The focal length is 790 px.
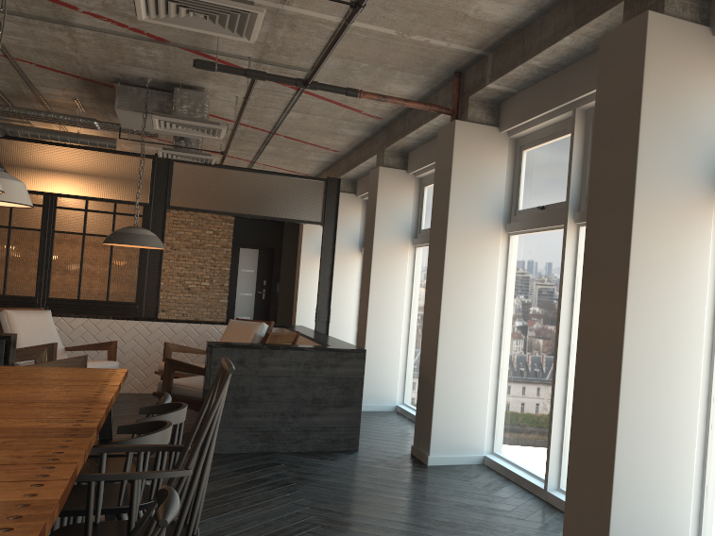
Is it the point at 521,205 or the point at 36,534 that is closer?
the point at 36,534

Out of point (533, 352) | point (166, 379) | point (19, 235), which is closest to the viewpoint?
point (533, 352)

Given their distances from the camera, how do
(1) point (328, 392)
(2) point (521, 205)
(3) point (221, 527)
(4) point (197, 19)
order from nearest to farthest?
(3) point (221, 527), (4) point (197, 19), (2) point (521, 205), (1) point (328, 392)

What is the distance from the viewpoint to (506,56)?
546 cm

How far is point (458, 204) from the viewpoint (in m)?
6.14

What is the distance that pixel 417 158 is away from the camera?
8.60 m

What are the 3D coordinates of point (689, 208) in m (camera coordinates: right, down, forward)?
(1.52, -0.29, 3.44)

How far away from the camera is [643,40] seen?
3424mm

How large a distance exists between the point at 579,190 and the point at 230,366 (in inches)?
123

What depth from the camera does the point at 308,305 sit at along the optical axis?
14362mm

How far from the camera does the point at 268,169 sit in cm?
1326

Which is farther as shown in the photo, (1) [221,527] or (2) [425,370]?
(2) [425,370]

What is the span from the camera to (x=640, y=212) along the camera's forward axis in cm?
339

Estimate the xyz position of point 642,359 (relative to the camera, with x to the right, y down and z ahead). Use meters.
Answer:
(1.27, 0.41, 3.38)

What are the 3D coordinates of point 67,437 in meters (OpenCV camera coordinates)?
(-0.83, 0.52, 2.70)

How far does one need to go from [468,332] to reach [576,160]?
1.73 meters

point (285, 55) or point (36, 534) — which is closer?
point (36, 534)

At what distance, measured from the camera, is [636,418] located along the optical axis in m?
3.37

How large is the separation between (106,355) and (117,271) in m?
2.03

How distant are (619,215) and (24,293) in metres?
9.23

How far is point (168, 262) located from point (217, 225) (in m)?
1.03

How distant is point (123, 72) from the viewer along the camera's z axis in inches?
314

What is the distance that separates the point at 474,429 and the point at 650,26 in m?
3.65
